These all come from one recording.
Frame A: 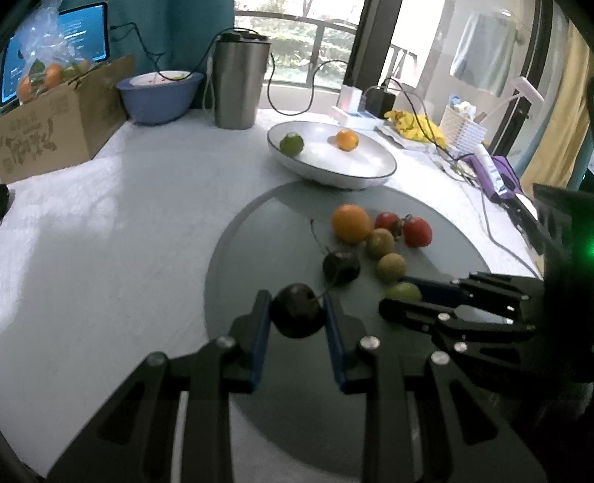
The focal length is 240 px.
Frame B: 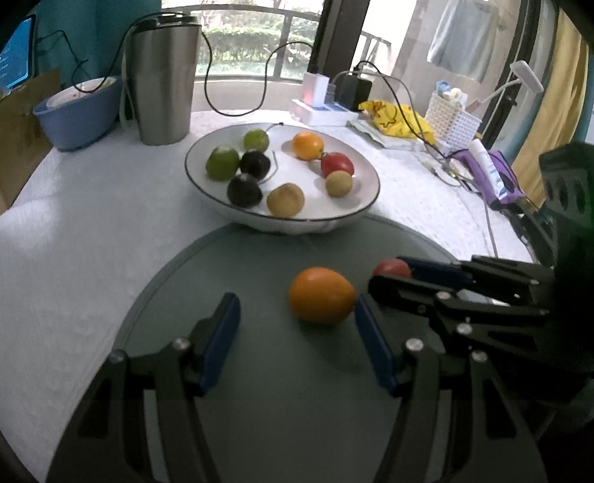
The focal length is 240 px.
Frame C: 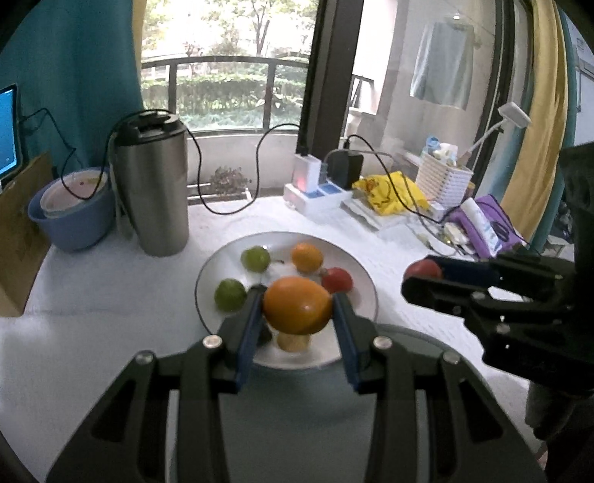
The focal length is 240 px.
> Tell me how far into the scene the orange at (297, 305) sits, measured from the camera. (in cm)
10.7
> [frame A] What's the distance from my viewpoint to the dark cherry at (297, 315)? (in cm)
10.6
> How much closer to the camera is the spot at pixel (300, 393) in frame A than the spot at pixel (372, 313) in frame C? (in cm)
8.2
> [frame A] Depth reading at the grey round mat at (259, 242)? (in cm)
19.4
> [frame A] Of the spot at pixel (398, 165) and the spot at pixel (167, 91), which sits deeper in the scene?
spot at pixel (398, 165)
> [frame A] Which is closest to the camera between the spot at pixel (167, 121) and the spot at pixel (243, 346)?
spot at pixel (243, 346)
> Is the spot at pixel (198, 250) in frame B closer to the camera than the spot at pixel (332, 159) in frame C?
yep
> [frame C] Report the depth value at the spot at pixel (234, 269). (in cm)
25.3
